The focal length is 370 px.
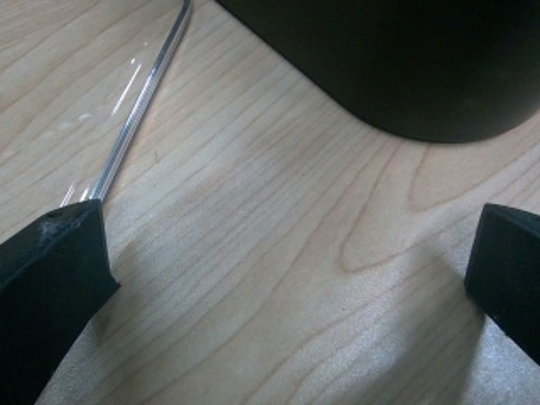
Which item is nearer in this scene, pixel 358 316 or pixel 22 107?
pixel 358 316

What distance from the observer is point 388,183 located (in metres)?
0.109

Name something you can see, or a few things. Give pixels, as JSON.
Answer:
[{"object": "clear lid", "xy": [140, 105]}]

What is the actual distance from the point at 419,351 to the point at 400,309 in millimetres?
10

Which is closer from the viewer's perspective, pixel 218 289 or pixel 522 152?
pixel 218 289

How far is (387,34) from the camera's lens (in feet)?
0.299

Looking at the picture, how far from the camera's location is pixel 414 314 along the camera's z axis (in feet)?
0.305

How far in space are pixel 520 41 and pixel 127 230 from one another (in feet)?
0.341

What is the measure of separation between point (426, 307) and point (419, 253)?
1.4cm

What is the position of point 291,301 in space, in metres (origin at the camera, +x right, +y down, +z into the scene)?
(0.005, 0.025, 0.093)

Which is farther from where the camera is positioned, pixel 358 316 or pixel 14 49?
pixel 14 49

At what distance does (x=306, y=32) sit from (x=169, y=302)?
87mm

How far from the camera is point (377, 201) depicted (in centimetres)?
10.6

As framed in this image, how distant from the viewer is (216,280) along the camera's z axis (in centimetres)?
9.4

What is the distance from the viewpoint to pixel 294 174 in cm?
10.8

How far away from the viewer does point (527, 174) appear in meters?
0.112

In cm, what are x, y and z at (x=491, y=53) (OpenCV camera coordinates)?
(5.0, -3.4, 8.4)

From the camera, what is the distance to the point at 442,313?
94 mm
